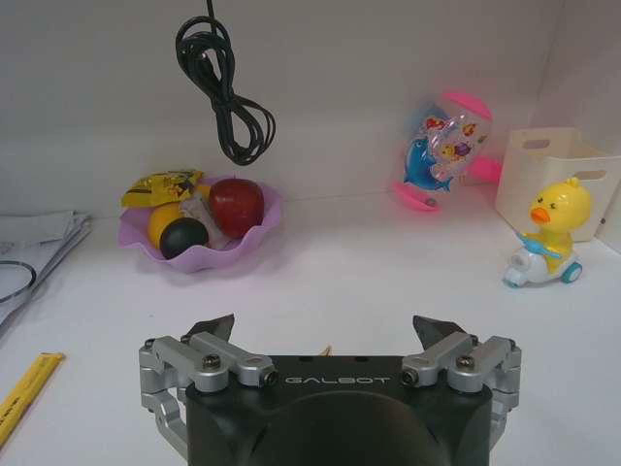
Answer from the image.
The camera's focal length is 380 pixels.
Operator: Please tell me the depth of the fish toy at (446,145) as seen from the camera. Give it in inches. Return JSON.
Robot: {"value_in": 20.4}
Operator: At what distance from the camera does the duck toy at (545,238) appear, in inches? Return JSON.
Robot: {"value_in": 16.2}
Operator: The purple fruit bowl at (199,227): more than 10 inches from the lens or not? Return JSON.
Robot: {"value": true}
